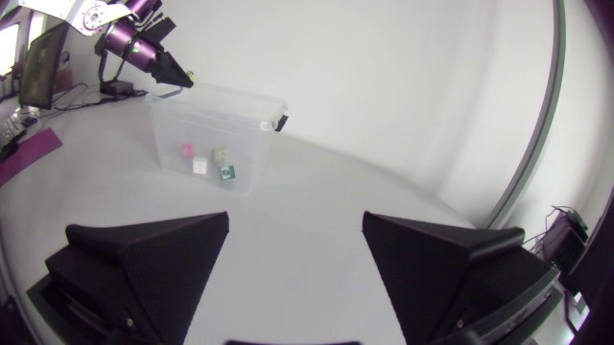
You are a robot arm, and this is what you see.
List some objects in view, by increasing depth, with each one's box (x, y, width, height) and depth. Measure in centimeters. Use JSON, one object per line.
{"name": "clear plastic box", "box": [147, 84, 140, 110], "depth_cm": 37.2}
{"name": "pink cube", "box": [182, 144, 14, 15], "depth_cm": 40.3}
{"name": "teal cube", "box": [219, 165, 17, 15], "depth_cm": 42.2}
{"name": "white cube", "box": [193, 157, 15, 18], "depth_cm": 42.2}

